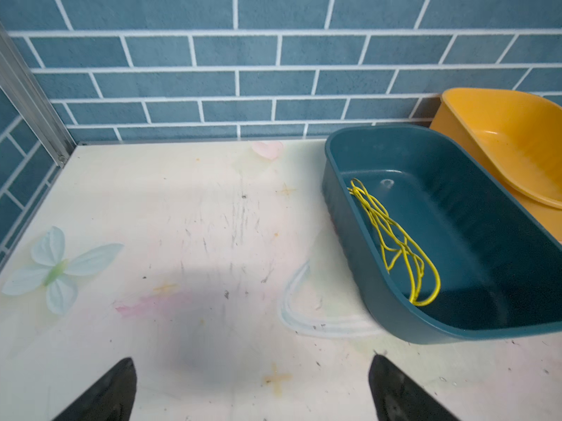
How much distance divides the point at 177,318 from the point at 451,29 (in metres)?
0.505

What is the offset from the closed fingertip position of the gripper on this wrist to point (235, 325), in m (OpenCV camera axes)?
(-0.031, 0.046, 0.128)

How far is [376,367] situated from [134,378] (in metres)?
0.090

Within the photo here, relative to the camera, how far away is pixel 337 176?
26.4cm

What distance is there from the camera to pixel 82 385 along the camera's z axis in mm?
168

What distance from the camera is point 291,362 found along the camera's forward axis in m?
0.203

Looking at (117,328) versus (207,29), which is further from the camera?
(207,29)

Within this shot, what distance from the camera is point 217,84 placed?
0.380 metres

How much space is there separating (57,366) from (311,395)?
0.731 ft

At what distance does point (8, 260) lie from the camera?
8.96 inches

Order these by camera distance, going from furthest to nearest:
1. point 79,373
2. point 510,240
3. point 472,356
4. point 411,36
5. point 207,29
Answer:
point 411,36, point 207,29, point 510,240, point 472,356, point 79,373

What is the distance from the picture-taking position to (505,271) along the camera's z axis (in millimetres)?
262

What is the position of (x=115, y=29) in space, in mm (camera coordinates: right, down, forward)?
(-223, -226, 309)

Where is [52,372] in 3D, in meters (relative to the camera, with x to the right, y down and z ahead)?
(-0.198, 0.131, 0.171)

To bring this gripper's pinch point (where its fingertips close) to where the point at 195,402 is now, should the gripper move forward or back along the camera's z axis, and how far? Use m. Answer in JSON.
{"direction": "forward", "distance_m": 0.085}

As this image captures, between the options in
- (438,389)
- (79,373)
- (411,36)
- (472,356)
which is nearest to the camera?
(79,373)

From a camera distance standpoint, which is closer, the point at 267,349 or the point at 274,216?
the point at 267,349

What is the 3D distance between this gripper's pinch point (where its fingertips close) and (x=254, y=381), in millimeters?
129

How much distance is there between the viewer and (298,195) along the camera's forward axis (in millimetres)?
337

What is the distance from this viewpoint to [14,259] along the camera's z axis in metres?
0.228

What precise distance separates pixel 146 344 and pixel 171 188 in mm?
193

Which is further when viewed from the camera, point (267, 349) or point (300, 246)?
point (300, 246)

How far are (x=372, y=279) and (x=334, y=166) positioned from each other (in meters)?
0.118

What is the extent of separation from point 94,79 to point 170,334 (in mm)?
374

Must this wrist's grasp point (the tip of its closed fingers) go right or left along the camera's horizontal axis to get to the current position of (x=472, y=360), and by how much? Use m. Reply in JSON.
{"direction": "right", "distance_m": 0.183}

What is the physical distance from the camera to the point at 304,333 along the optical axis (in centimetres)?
22.1

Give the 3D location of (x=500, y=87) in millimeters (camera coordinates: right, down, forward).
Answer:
(359, -189, 466)
